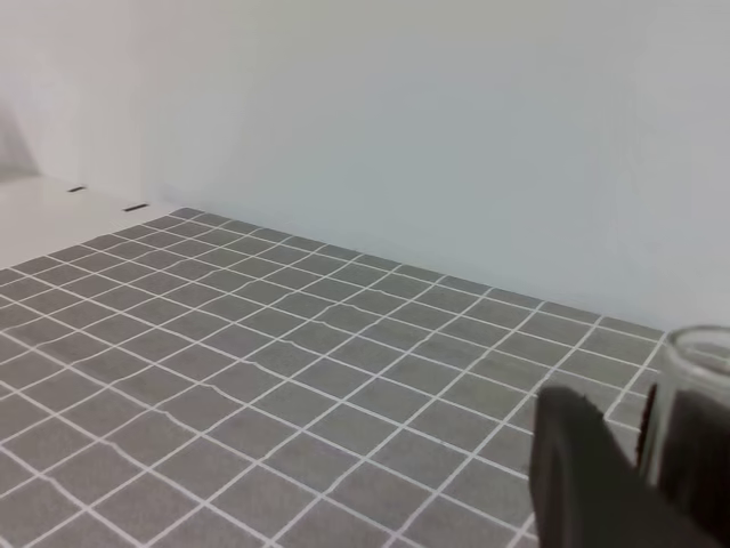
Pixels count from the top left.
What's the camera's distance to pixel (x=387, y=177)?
Roughly 0.643 m from the viewpoint.
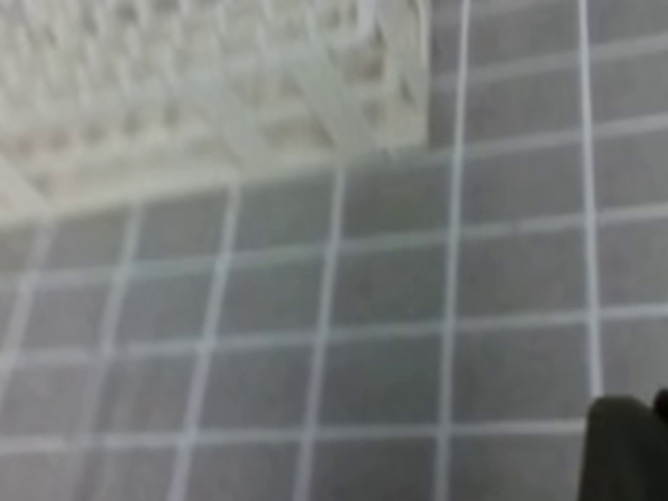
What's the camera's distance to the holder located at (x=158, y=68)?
Roughly 0.378 m from the viewpoint.
